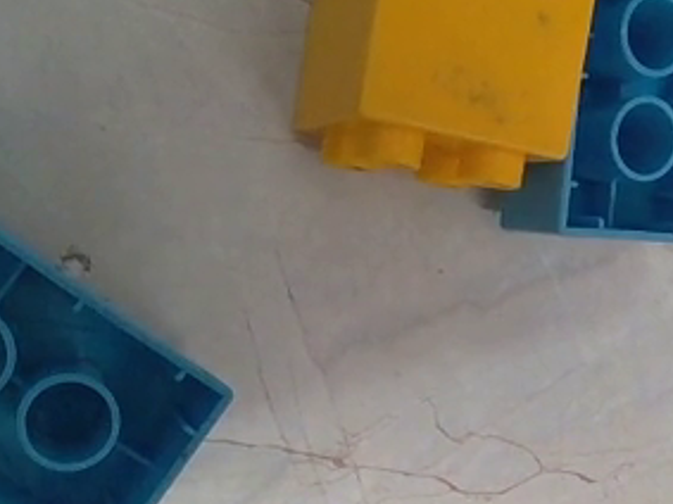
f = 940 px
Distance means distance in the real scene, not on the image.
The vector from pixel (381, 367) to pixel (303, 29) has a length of 5.6 centimetres.
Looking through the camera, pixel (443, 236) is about 16.1 centimetres away.
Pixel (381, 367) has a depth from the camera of 15.9 centimetres.
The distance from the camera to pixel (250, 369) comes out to 15.2 centimetres.
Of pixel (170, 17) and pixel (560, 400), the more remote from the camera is pixel (560, 400).
